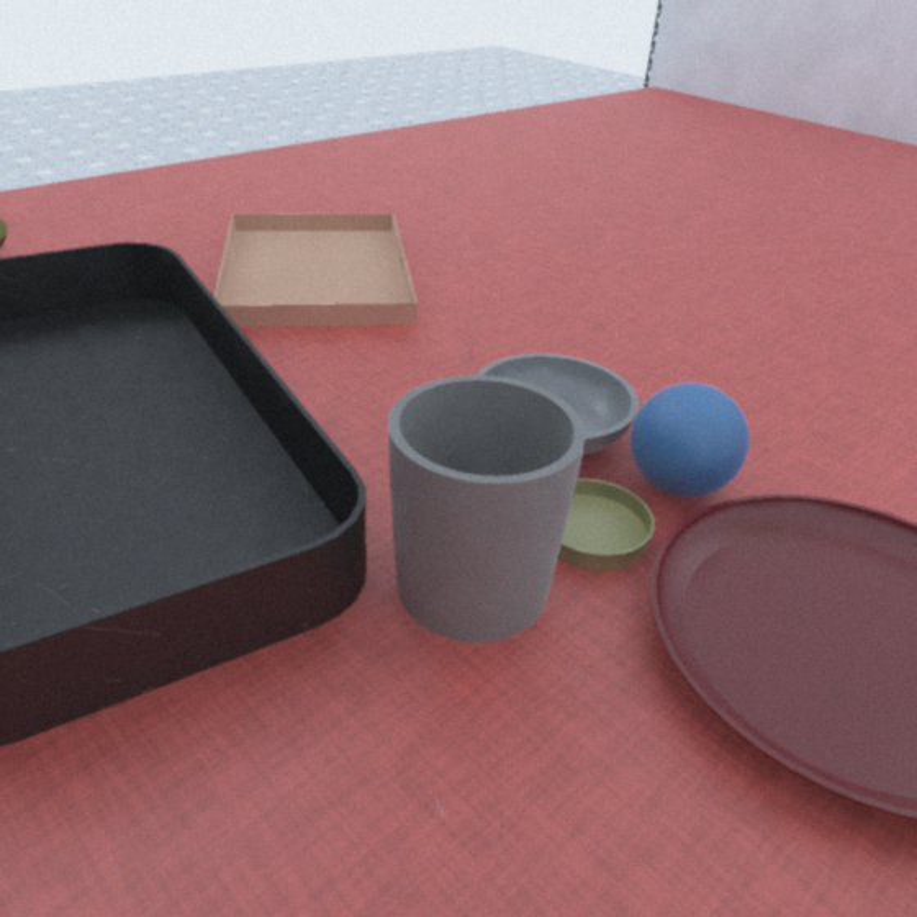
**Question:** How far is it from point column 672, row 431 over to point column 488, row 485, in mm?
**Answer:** 139

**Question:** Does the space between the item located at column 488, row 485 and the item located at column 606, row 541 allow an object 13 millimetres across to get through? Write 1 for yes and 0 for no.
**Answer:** 0

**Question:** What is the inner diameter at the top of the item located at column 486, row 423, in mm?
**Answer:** 65

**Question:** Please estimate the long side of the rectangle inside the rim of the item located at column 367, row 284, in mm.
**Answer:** 177

